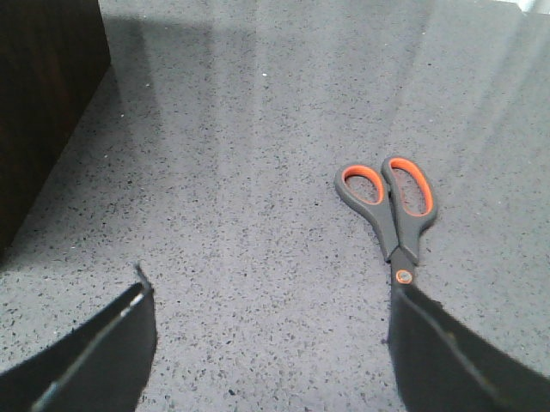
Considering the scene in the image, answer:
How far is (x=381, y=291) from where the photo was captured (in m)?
0.284

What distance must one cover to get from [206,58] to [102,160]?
17.7 centimetres

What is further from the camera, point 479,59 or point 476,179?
point 479,59

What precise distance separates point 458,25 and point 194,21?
1.110 ft

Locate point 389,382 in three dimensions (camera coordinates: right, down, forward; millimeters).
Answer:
(64, 107, 245)

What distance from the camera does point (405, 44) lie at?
1.673 feet

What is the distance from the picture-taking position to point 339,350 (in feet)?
0.838

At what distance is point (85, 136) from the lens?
0.360 m

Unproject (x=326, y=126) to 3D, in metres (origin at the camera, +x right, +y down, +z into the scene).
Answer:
(0.046, -0.066, 0.396)

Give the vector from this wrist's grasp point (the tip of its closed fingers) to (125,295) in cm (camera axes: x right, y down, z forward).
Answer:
(-3.8, -0.8, -1.5)

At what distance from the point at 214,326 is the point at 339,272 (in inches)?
3.63

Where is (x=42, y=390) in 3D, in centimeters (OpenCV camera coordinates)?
(-3.7, 3.0, 6.6)

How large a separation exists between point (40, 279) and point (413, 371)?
250mm

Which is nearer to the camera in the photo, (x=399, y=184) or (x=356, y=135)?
(x=399, y=184)

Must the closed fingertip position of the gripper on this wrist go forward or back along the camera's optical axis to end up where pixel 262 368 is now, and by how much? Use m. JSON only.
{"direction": "forward", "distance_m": 0.128}

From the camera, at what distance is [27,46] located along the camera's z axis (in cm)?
28.0

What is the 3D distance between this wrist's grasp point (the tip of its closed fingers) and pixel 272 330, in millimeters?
152

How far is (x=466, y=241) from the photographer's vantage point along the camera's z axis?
0.317 m

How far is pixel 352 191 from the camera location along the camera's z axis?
332 millimetres

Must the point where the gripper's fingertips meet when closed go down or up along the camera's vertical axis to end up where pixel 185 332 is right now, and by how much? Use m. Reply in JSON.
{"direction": "down", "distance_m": 0.050}

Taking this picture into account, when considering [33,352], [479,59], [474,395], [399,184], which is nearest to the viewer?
[474,395]

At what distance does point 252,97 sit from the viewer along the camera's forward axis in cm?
41.8

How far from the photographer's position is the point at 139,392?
0.104m

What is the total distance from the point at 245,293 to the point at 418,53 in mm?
370

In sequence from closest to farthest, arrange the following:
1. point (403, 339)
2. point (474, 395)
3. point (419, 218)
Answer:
point (474, 395)
point (403, 339)
point (419, 218)

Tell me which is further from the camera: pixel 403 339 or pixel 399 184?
pixel 399 184

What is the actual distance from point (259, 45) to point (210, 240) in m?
0.276
